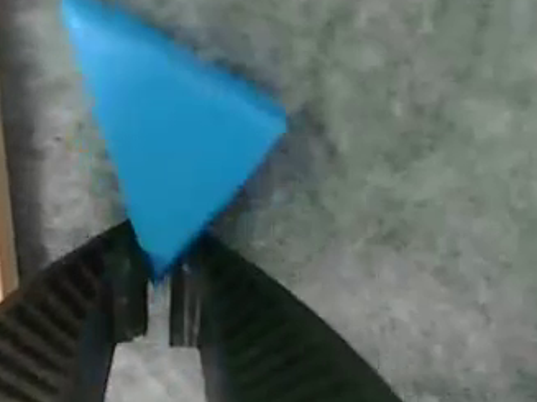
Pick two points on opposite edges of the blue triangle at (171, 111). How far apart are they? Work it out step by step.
True size ≈ 2.2 cm
Opposite edges: (102, 136), (250, 85)
Apparent size = sqrt((250 - 102)^2 + (136 - 85)^2) = 157 px
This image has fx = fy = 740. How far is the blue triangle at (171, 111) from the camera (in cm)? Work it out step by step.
Distance = focal length * true size / apparent size = 740 * 2.2 / 157 = 10.4 cm
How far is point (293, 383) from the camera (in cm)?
9.2
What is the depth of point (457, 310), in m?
0.123
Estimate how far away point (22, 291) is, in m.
0.104
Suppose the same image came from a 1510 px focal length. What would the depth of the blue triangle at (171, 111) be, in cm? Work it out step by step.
Distance = focal length * true size / apparent size = 1510 * 2.2 / 157 = 21.2 cm
